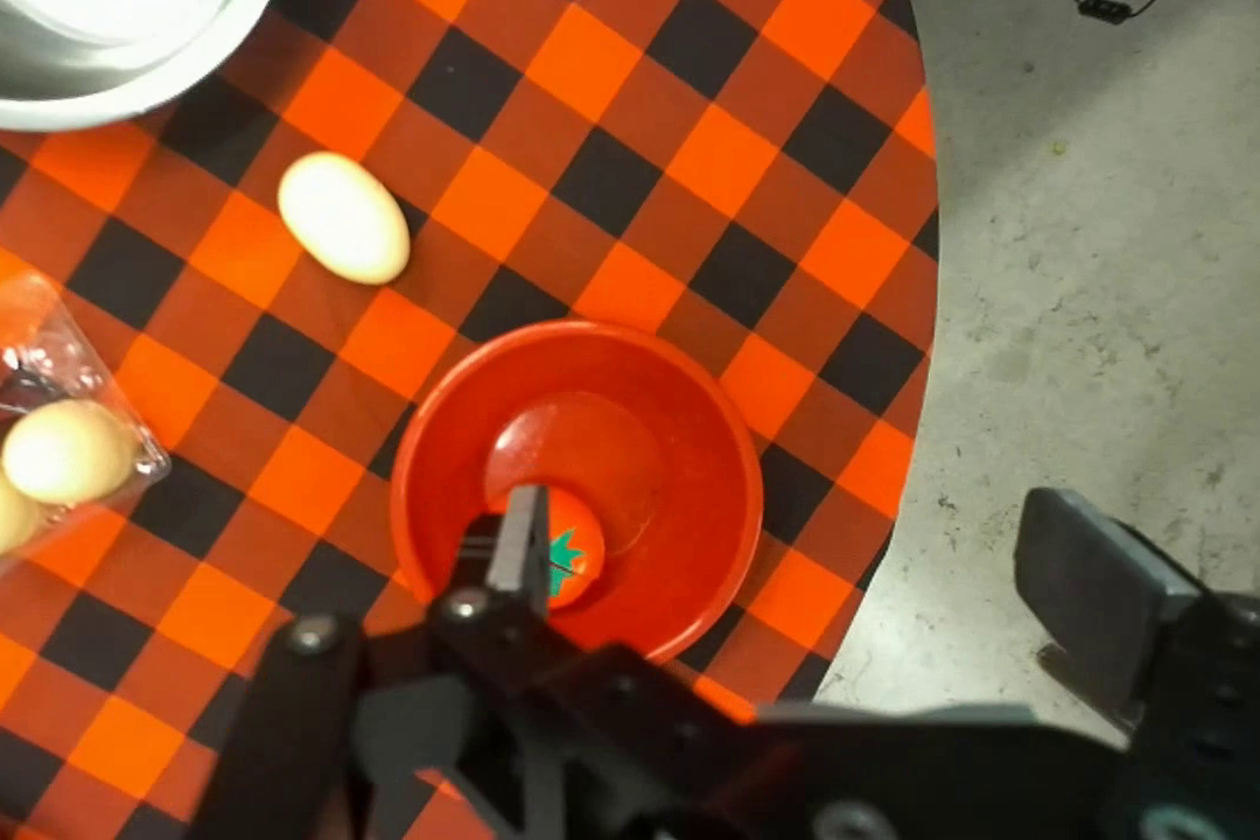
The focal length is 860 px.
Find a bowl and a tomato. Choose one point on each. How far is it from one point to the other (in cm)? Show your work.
Bowl: at (678, 466), depth ≈ 41.8 cm
Tomato: at (579, 548), depth ≈ 40.1 cm
Offset in the image plane ≈ 6.1 cm
Depth offset = 41.8 - 40.1 = 1.7 cm
Straight-line distance = √(offset in the image plane² + depth offset²) = √(6.1² + 1.7²) = 6.3 cm
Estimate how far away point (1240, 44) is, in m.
1.191
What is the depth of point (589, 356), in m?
0.389
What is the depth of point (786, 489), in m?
0.438
